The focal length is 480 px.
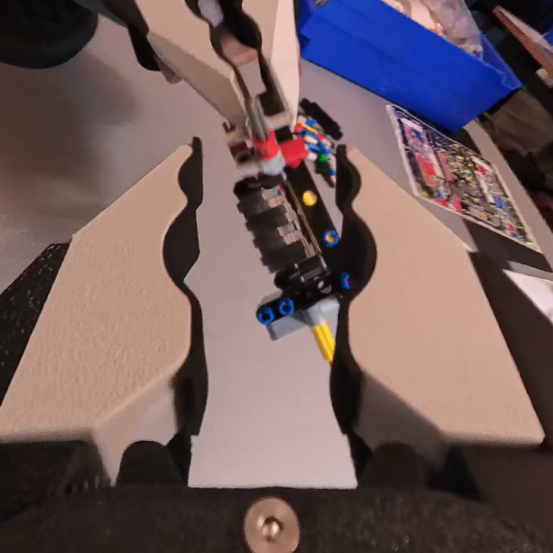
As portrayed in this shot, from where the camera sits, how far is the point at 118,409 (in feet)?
0.226

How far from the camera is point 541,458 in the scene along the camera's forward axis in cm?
6.5

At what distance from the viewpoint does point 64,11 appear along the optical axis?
12.51 inches

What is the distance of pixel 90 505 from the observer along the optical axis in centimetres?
5.6

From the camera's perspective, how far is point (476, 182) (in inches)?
23.44

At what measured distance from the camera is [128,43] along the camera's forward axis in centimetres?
36.8

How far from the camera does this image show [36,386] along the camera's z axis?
0.071 metres

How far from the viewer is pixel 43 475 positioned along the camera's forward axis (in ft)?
0.205
